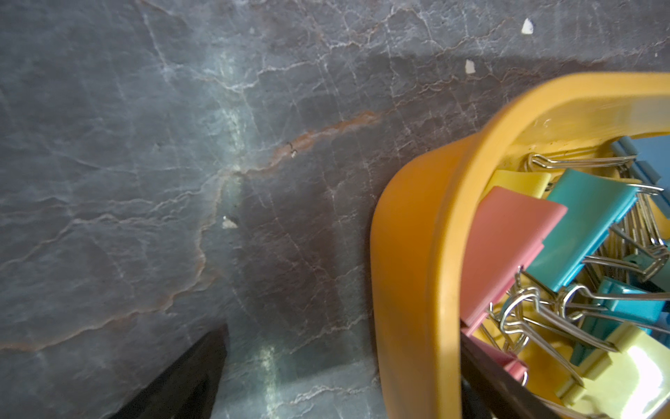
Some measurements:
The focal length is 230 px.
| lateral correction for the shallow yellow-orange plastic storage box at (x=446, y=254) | right |
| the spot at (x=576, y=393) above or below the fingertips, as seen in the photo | below |
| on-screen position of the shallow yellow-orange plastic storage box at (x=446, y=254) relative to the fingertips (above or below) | above |
